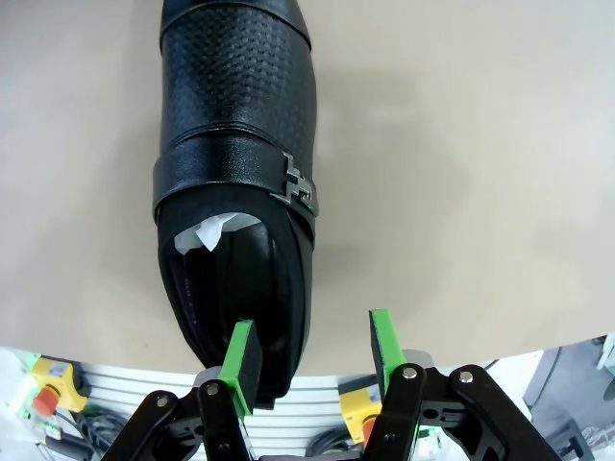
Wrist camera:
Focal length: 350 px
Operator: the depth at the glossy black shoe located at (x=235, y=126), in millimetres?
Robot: 140 millimetres
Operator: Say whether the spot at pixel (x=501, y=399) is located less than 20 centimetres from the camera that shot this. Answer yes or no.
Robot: Yes
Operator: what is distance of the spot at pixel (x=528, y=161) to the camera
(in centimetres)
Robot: 22.6 centimetres
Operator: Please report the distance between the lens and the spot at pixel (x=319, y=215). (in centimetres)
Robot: 23.4 centimetres
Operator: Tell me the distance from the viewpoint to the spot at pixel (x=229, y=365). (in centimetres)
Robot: 12.5 centimetres
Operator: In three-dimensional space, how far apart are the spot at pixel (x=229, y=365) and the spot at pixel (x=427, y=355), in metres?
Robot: 0.075 metres
